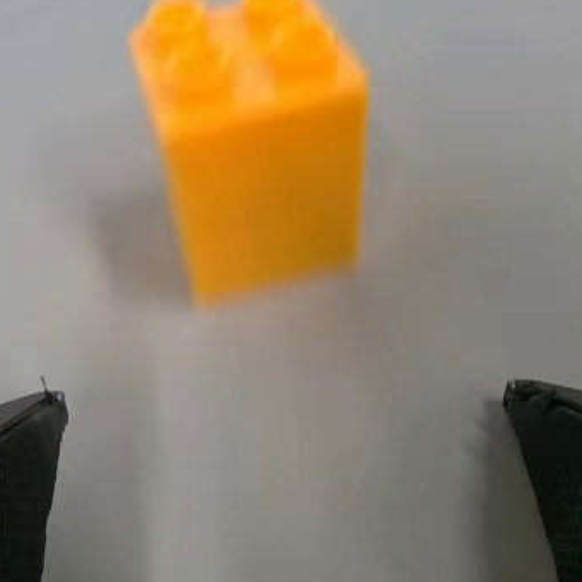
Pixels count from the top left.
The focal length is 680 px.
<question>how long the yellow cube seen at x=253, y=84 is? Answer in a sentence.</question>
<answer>The longest visible dimension of the yellow cube seen at x=253, y=84 is 4.6 centimetres.</answer>
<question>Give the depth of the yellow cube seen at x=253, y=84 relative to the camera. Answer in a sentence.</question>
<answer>The distance between the camera and the yellow cube seen at x=253, y=84 comes out to 9.9 centimetres.</answer>
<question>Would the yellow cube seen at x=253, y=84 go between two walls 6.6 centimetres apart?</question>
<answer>yep</answer>
